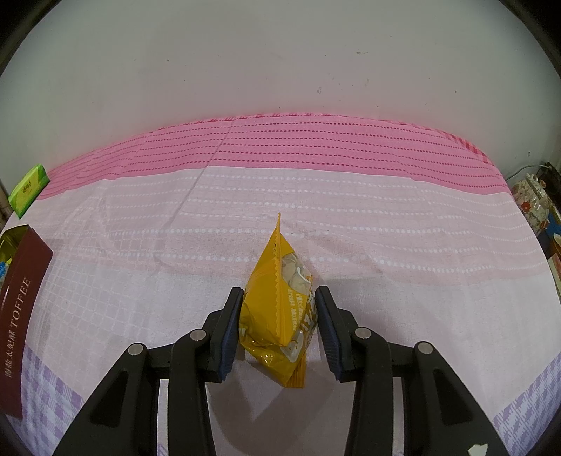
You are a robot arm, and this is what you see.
(1) Of the point at (x=431, y=207) and the point at (x=340, y=279), which lies nearer to the camera?
Solution: The point at (x=340, y=279) is the nearer one.
(2) Compute the depth of the yellow snack bag in camera coordinates. Write "skip" for anything that's not in the picture.
Solution: Roughly 7.7 centimetres.
